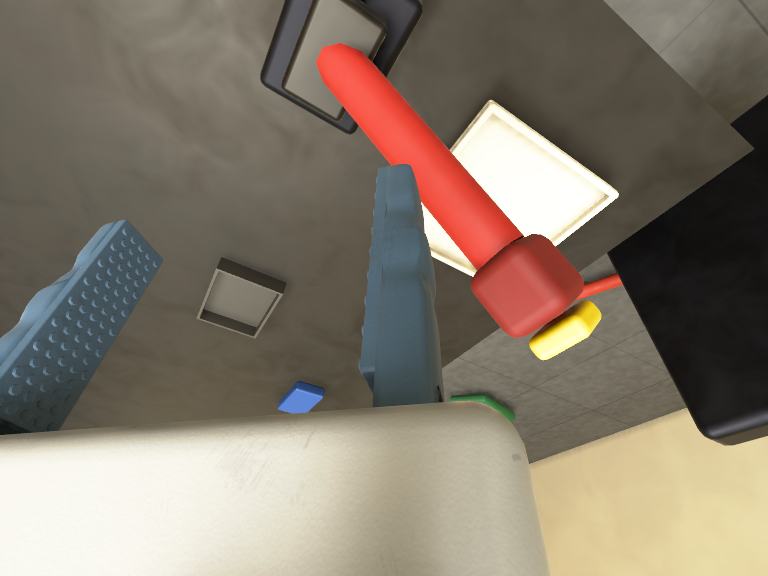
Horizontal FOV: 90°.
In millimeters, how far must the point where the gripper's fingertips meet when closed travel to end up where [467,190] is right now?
66

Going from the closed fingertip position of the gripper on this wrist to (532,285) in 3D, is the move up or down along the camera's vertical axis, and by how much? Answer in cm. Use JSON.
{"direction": "down", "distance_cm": 3.1}

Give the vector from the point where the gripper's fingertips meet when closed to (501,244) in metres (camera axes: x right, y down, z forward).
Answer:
(0.054, 0.012, 0.044)

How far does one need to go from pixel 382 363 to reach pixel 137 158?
37.1 centimetres

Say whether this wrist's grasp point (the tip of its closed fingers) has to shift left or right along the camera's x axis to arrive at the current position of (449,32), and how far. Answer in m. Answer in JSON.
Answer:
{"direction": "right", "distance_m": 0.045}

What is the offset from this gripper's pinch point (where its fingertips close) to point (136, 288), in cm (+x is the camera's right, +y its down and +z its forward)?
(-9.2, 3.2, 1.1)

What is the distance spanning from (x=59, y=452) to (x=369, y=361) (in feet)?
0.178

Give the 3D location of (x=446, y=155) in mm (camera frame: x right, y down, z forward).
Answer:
(31, -65, 191)

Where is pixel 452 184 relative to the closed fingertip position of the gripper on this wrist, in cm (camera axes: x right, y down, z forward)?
(3.3, -1.8, 5.2)

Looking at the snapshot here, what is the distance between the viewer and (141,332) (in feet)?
1.786

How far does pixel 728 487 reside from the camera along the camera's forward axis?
1.983 m

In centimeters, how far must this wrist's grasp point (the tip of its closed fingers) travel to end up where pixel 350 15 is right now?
12.8

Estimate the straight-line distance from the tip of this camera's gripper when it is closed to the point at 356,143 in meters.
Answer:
0.214

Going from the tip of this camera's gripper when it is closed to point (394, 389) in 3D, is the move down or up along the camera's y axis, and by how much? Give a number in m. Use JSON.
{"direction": "down", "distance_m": 0.050}

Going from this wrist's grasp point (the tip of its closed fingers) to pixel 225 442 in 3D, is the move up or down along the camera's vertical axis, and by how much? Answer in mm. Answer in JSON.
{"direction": "down", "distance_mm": 55}

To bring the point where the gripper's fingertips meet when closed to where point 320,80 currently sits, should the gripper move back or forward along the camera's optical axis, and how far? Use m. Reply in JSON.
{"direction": "forward", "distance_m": 0.089}

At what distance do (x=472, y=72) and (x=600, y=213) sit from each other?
18.7 cm

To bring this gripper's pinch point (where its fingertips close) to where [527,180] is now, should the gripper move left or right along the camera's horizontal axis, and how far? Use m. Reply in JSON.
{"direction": "right", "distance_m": 0.120}

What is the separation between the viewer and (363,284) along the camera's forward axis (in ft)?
1.488

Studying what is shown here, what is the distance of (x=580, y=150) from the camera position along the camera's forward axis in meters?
0.322
